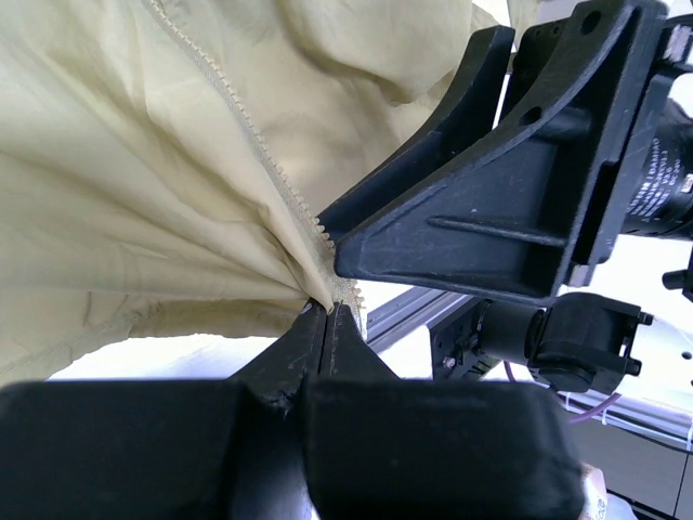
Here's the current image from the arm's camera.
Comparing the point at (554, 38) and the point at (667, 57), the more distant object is the point at (554, 38).
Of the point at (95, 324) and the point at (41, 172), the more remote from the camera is the point at (95, 324).
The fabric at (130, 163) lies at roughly 14.3 centimetres from the camera.
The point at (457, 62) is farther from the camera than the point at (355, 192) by 11.1 centimetres.
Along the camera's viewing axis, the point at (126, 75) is 13.6 centimetres out.
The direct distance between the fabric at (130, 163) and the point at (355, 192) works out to 8.4 centimetres.
